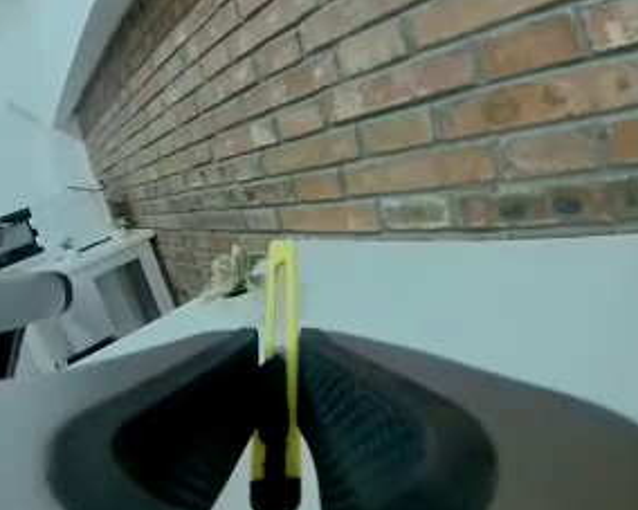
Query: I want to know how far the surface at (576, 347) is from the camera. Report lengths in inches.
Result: approximately 8.7 inches
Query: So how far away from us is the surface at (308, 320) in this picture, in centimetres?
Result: approximately 37.9 centimetres
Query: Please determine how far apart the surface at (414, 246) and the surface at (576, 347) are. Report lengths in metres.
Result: approximately 0.275 metres
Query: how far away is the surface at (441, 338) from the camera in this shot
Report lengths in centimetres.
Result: approximately 28.9 centimetres
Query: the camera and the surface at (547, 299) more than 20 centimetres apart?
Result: yes
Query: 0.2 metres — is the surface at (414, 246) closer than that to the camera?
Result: no
